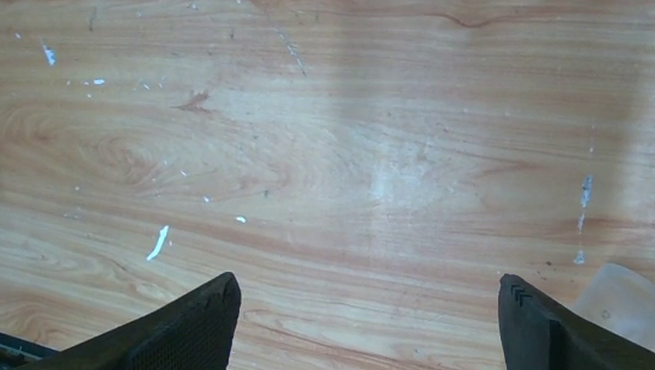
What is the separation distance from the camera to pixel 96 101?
1.131 ft

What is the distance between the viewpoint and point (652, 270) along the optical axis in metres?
0.211

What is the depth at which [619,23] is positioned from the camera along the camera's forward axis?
0.200 meters

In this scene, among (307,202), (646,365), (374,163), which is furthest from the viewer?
(307,202)

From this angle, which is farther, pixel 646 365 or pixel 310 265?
pixel 310 265

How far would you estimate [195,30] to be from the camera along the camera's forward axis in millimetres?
298

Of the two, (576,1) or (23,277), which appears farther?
(23,277)

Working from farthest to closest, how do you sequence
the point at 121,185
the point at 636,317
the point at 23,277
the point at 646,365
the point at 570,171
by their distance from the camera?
the point at 23,277 → the point at 121,185 → the point at 570,171 → the point at 636,317 → the point at 646,365

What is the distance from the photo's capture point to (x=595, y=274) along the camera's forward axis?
8.35 inches

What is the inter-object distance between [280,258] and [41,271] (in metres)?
0.217

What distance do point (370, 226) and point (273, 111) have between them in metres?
0.081

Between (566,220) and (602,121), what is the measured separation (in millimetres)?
47

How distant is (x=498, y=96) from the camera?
0.229 m

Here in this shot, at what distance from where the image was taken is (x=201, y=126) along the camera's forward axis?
31.1cm

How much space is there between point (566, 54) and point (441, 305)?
0.449 ft

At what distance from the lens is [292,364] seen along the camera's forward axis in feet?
1.046

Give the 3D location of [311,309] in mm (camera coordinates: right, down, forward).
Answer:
(-8, 74, 303)

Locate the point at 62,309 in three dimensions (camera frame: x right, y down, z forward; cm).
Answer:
(-20.0, 9.6, 41.1)

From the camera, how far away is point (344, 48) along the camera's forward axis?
0.259 meters

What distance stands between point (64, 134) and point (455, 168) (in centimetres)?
26.5

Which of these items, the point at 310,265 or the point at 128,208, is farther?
the point at 128,208

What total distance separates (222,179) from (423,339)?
148mm

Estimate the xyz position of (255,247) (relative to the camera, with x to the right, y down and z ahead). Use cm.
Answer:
(-4.2, 3.7, 31.2)
